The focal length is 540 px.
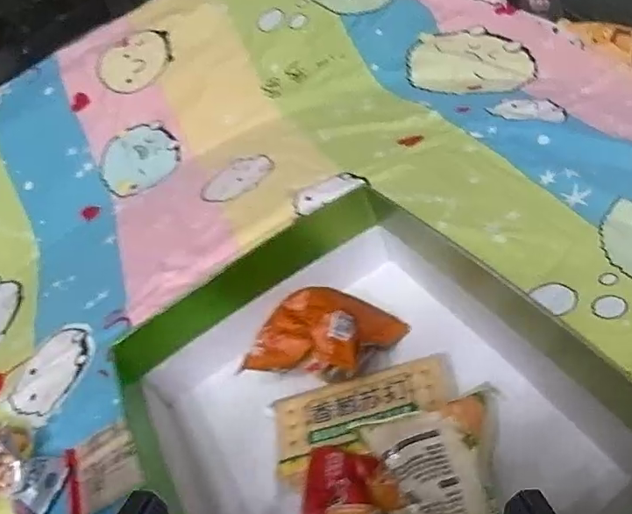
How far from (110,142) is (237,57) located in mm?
192

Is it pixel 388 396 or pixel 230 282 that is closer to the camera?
pixel 388 396

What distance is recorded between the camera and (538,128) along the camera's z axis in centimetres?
47.8

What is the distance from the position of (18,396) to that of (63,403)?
70 millimetres

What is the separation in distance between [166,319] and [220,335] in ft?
0.133

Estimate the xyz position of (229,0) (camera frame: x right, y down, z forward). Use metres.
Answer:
(-0.115, -0.345, 0.657)

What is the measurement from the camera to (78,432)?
369 millimetres

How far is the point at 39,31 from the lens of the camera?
1166 mm

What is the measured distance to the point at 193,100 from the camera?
658mm

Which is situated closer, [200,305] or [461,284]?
[461,284]

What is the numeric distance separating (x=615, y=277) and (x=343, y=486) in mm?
225

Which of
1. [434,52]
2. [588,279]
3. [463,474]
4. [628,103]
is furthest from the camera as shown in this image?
[434,52]

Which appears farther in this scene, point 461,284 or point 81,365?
point 81,365

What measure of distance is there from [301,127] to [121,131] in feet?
0.771

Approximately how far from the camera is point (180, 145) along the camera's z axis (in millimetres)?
659

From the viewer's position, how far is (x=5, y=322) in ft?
1.788

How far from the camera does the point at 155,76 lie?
658mm

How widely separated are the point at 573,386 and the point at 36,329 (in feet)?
1.632

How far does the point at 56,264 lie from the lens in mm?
591

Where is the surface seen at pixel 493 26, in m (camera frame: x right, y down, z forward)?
(0.230, -0.317, 0.653)

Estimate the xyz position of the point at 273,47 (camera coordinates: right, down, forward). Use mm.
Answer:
(-55, -265, 646)

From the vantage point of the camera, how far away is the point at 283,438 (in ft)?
0.941

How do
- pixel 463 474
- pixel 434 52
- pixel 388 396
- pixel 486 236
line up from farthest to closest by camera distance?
1. pixel 434 52
2. pixel 486 236
3. pixel 388 396
4. pixel 463 474
